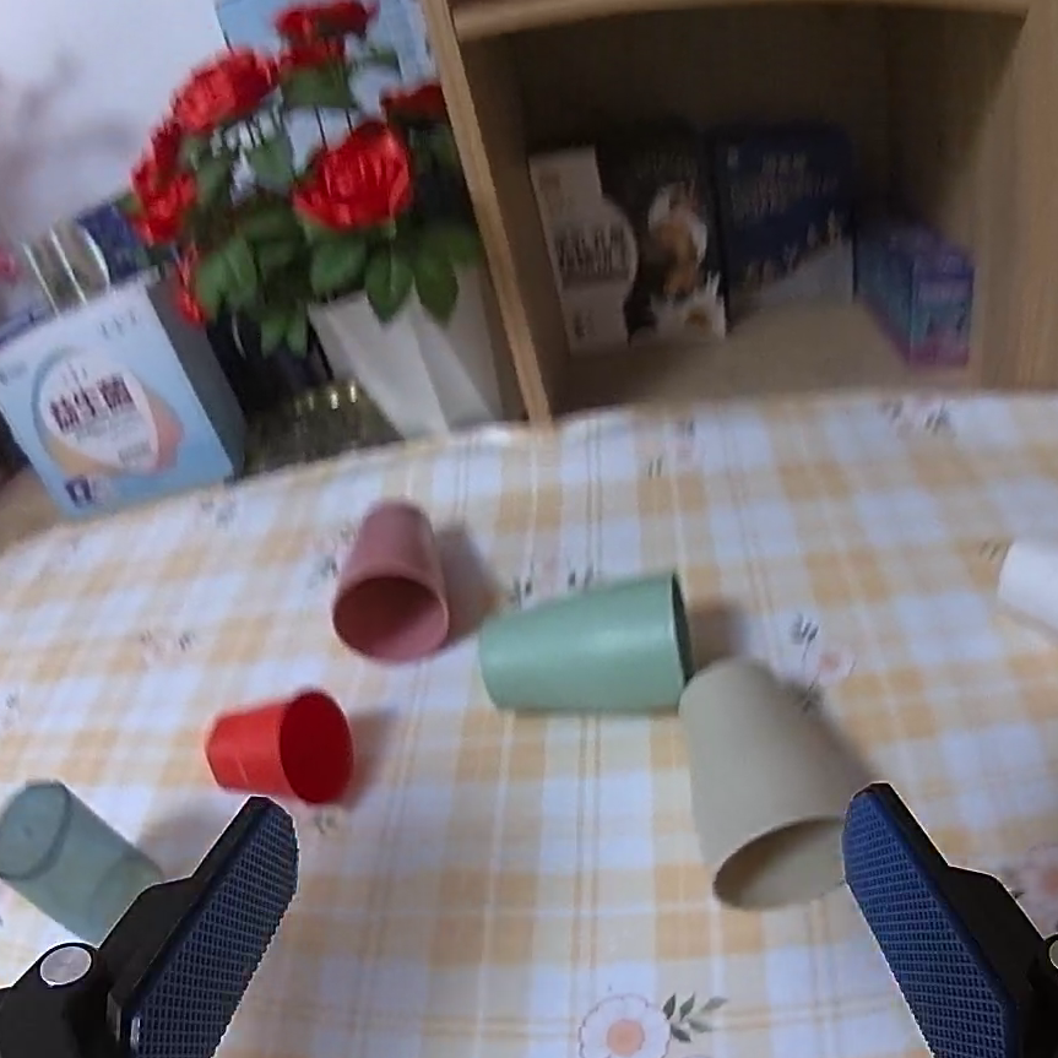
The green cup at (612, 649) — how wide is it in reality? (Unit: cm)

Approximately 6.2 cm

The pink cup at (388, 609) and the red cup at (292, 748): distance? (Unit: cm)

Approximately 13.4 cm

Which is further off, the green cup at (612, 649) or the beige cup at (775, 781)?

The green cup

How much distance separates the camera from the red cup at (292, 748)? (Unit: cm)

Approximately 37.8 cm

